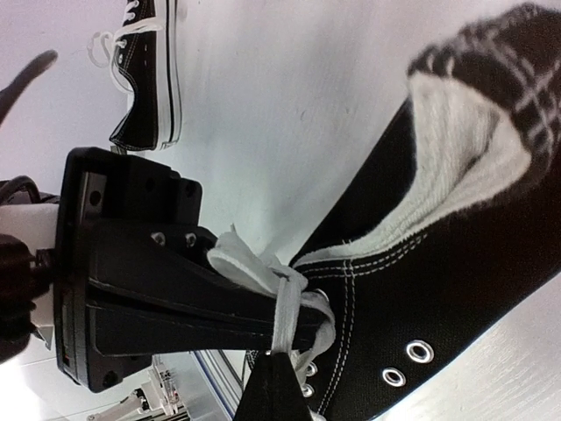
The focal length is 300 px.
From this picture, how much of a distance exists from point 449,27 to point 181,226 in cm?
13.0

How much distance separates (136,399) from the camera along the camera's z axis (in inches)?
33.90

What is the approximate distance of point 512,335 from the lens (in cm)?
7.7

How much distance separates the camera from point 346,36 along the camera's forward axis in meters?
0.11

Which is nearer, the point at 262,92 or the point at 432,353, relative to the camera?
the point at 432,353

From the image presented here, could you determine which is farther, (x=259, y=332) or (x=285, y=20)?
(x=285, y=20)

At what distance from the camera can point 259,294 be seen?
92 mm

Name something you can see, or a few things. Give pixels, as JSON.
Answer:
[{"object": "lace strand", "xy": [289, 303]}]

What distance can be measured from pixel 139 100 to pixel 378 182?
0.27 m

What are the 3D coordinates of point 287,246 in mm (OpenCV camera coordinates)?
(8, 21, 179)

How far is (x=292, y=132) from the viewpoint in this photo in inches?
6.15

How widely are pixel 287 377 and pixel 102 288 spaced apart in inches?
2.57

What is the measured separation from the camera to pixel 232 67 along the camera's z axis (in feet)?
0.63

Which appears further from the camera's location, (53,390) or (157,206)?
(53,390)

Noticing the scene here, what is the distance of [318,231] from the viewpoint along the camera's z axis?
0.349 ft

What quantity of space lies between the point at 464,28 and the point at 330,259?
9.0cm

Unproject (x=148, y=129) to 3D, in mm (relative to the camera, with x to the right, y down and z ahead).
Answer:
(-126, -82, 279)

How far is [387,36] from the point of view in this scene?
0.10 m
